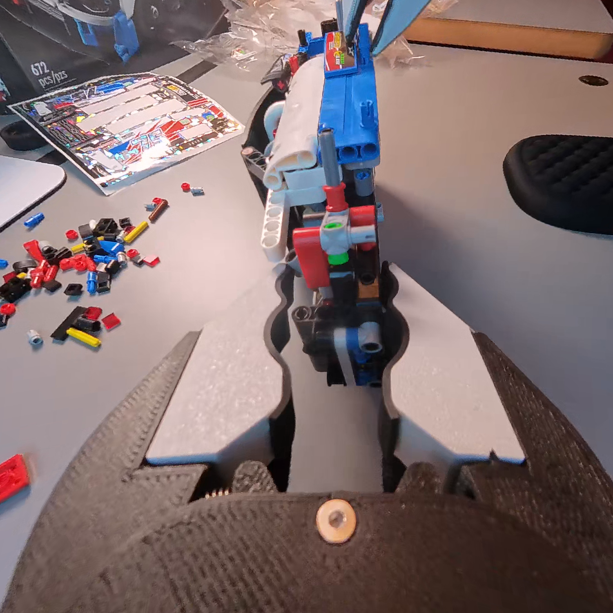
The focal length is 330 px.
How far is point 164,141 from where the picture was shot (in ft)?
1.129

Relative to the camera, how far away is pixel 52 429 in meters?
0.188

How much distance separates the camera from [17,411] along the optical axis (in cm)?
19.6

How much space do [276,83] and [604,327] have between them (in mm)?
247

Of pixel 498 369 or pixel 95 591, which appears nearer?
pixel 95 591

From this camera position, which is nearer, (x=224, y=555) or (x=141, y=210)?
(x=224, y=555)

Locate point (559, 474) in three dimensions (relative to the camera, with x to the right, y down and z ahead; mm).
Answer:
(47, 31, 57)

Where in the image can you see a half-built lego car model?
(341, 167)

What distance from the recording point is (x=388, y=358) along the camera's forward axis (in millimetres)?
116

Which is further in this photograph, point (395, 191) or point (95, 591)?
point (395, 191)

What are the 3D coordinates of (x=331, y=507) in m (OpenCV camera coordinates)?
(0.004, 0.032, 0.053)

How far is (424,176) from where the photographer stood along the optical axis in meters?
0.297

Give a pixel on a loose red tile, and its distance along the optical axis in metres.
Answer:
[4, 481], 0.172 metres

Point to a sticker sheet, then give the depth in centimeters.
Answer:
(129,129), 35.1 centimeters

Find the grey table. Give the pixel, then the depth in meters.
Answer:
[498,307], 0.206 meters

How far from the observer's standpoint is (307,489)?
0.158m

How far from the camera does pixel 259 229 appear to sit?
270 millimetres

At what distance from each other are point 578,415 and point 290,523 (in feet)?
0.610

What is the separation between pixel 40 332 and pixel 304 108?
21.2 centimetres

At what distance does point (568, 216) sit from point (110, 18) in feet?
1.852

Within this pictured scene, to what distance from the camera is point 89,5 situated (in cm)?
40.4
